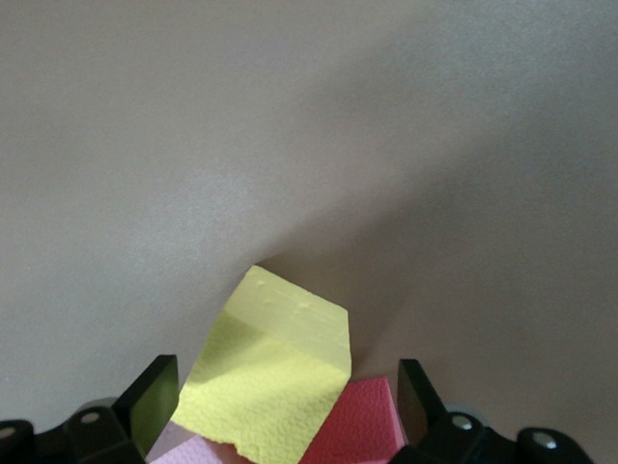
Work out how far the gripper fingertips are from the yellow block at <276, 377>. (Unit: inches)
=> Approx. 0.5 inches.
